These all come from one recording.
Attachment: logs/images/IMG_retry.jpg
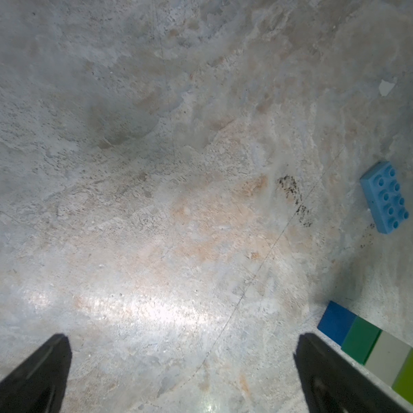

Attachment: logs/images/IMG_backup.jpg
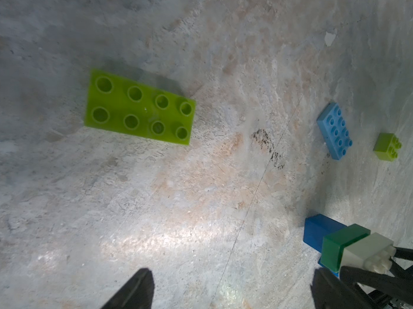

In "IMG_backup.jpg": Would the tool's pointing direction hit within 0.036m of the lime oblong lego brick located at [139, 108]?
no

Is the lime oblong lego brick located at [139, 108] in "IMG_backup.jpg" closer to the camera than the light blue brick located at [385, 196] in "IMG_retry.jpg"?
yes

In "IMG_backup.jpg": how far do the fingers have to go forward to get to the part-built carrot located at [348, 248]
0.082m

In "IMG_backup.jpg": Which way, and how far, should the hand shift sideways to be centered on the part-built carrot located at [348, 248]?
right: 0.119m

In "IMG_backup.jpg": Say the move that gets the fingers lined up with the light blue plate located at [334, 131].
right: 0.123m and up: 0.012m

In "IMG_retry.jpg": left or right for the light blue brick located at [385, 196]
right

